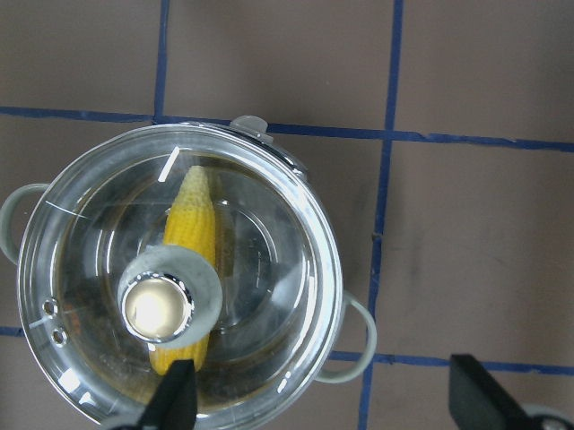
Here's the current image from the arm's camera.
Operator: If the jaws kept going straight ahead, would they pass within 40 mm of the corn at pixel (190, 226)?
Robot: no
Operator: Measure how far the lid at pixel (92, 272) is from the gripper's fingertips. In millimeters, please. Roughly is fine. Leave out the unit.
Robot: 274
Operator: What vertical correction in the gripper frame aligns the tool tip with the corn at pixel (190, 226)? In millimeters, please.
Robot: up by 27
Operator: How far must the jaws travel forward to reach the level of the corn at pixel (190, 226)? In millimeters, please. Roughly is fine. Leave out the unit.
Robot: 195
